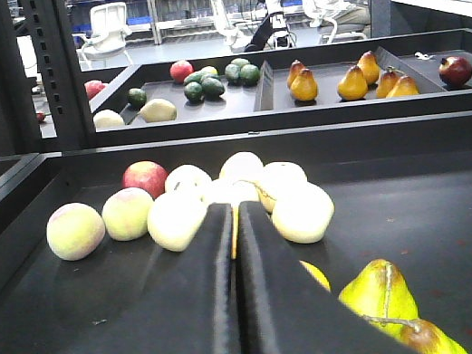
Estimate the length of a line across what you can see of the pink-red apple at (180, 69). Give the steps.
Actual size ≈ 7.6 cm
Edge pixels: (173, 78), (188, 62)
Apparent size = √((188 − 173)² + (78 − 62)²) = 22 px
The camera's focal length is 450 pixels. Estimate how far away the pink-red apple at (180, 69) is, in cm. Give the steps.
Distance from the camera = focal length × actual size ÷ apparent size = 450 × 7.6 ÷ 22 = 155.5 cm
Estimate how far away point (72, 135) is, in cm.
87.8
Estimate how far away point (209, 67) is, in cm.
159.5
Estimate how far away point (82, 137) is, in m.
0.89
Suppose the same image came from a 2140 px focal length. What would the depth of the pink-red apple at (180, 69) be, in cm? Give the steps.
Distance from the camera = focal length × actual size ÷ apparent size = 2140 × 7.6 ÷ 22 = 739.3 cm
